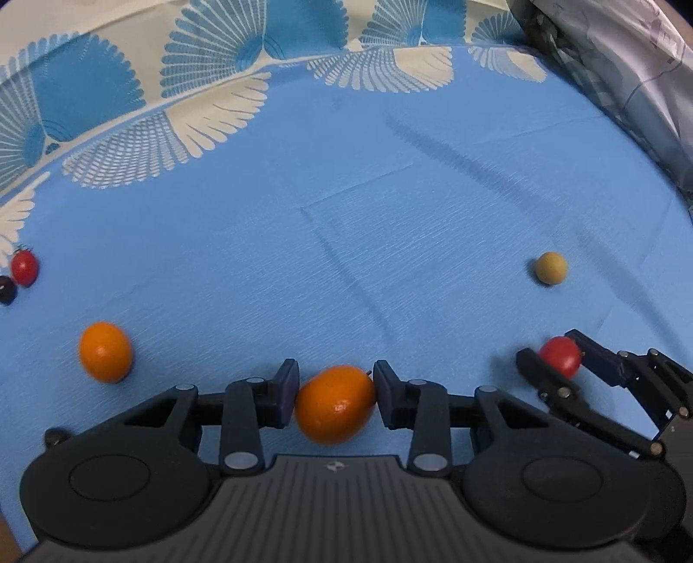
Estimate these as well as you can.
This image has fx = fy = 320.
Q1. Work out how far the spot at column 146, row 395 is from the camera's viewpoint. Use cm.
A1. about 16.7 centimeters

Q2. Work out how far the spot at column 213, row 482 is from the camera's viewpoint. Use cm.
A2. about 5.3 centimeters

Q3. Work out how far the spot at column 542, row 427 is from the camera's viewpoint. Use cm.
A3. about 6.7 centimeters

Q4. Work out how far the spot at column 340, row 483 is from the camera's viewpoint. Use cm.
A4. about 5.3 centimeters

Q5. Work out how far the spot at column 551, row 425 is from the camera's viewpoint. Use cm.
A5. about 6.5 centimeters

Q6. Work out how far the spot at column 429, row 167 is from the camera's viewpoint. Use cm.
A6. about 26.8 centimeters

